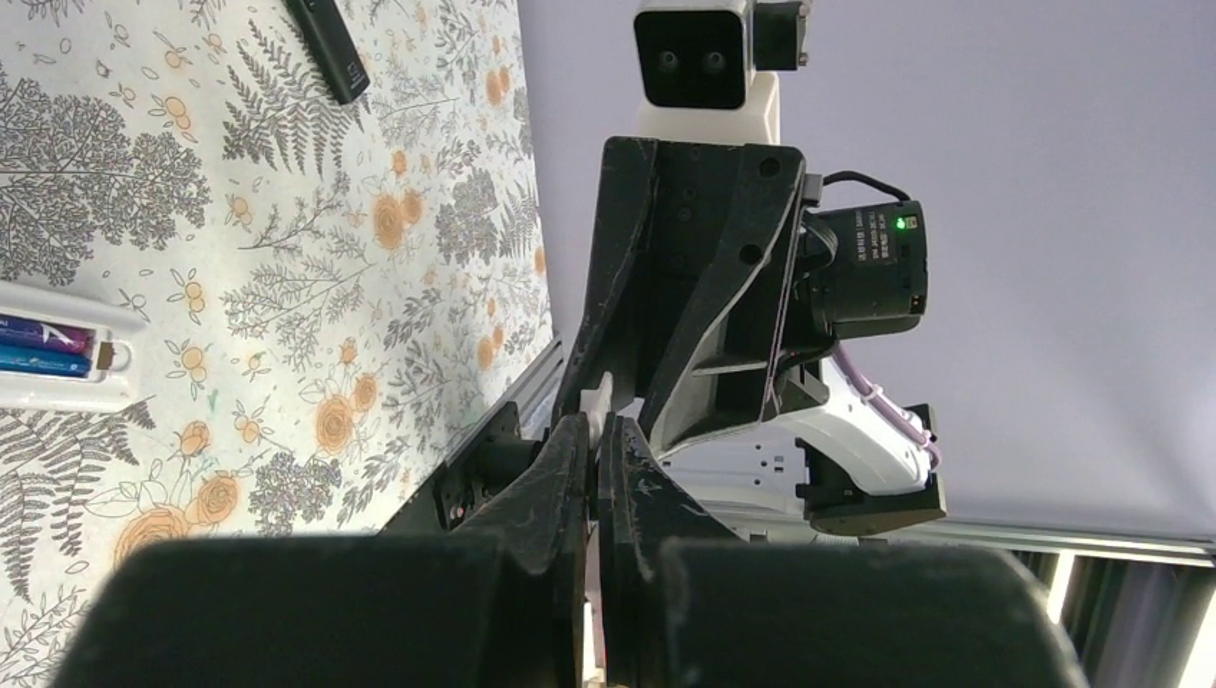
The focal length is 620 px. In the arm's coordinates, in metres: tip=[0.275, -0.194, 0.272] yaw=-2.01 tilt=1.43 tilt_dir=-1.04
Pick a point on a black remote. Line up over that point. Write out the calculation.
Black remote: pixel (336, 39)
Where the gripper would land: left of the image
Offset right in the image ~ 0.203 m
Offset up in the image ~ 0.255 m
Image right, in the arm's axes = (cos(yaw), sin(yaw)) = (cos(-2.01), sin(-2.01)) = (-0.425, -0.905)
Image up, in the arm's axes = (-sin(yaw), cos(yaw)) = (0.905, -0.425)
Move = offset right * image right + offset up * image up = 0.203 * (-0.425, -0.905) + 0.255 * (0.905, -0.425) = (0.145, -0.292) m
New position = tip + move = (0.275, -0.194) + (0.145, -0.292) = (0.420, -0.486) m
Length of the move = sqrt(0.145**2 + (-0.292)**2) = 0.326 m
Already lined up (within 0.02 m)? 0.326 >= 0.02, so no
